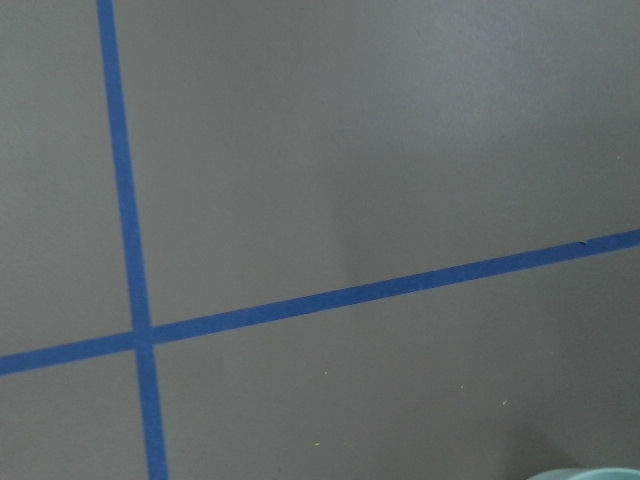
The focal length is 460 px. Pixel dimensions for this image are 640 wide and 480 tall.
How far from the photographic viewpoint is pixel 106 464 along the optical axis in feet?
0.80

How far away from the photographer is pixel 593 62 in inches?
12.58

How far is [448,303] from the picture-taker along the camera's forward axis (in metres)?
0.28

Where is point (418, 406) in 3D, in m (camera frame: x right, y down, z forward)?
(0.056, 0.093, 0.263)

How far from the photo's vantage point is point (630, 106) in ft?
1.03

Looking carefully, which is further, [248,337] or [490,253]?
[490,253]

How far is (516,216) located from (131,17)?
0.28 m

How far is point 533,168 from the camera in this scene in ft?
0.98

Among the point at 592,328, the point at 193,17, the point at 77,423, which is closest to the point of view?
the point at 77,423

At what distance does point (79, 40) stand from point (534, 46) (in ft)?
0.99

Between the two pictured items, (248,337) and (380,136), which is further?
(380,136)

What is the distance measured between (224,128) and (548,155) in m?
0.21

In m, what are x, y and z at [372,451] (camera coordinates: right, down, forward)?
(0.029, 0.116, 0.256)

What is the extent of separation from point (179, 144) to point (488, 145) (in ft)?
0.64

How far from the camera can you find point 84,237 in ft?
0.88

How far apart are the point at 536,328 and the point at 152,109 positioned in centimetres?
27.0

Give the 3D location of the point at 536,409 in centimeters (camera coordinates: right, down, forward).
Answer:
(12.5, 9.7, 26.7)

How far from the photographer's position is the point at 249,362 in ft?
0.86

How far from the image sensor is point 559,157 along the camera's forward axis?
0.991ft

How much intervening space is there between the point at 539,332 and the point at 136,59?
0.30 meters

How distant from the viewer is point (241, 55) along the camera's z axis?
0.30 metres

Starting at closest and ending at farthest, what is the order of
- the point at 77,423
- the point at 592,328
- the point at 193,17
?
the point at 77,423 < the point at 592,328 < the point at 193,17

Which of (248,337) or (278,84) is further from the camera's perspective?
(278,84)
